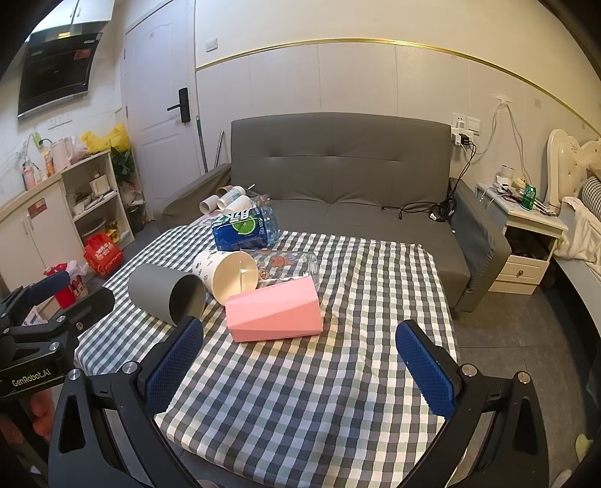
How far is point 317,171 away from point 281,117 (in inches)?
13.38

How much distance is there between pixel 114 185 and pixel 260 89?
132.7 centimetres

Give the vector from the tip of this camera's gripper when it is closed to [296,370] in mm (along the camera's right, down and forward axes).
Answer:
(-5, 83, 83)

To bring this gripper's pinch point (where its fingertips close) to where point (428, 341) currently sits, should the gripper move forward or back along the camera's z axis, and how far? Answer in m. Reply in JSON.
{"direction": "back", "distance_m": 0.050}

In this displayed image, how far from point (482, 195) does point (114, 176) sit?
2415mm

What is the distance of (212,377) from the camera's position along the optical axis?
7.98 inches

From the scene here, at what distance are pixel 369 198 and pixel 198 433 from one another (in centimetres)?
107.0

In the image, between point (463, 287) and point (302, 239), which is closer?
point (302, 239)

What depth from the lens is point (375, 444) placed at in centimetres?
13.8

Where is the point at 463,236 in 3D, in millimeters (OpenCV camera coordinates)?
(629, -60, 732)

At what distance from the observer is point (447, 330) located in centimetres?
22.9

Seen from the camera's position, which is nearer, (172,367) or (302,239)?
(172,367)

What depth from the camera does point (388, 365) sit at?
206mm

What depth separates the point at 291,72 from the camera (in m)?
0.937

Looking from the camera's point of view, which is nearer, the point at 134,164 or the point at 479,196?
the point at 479,196

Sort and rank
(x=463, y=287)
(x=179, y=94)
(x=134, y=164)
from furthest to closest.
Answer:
1. (x=134, y=164)
2. (x=179, y=94)
3. (x=463, y=287)

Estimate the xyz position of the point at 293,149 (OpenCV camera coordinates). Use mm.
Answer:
(-32, -508, 1066)

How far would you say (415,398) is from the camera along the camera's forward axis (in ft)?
0.554

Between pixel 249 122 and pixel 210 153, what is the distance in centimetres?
39.7

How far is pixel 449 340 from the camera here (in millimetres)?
217

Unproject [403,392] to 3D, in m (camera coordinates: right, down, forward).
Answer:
(0.100, 0.136, 0.177)

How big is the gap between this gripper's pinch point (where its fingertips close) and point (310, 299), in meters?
0.090

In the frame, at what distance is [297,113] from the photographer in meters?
1.009

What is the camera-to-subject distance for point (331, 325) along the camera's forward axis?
0.259 meters

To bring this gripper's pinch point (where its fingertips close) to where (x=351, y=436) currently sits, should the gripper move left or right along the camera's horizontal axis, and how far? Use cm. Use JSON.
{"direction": "right", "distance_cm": 4.3}

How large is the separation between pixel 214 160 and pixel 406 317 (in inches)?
57.22

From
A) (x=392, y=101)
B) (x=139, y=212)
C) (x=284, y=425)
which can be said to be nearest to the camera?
(x=284, y=425)
